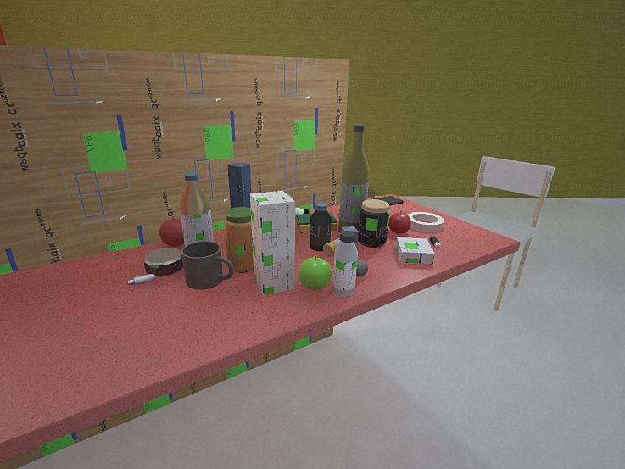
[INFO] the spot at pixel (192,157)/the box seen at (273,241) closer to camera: the box seen at (273,241)
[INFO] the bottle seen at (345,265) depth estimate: 714 millimeters
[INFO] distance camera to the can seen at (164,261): 785 millimeters
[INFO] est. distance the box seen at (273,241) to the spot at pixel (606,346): 2220 millimeters
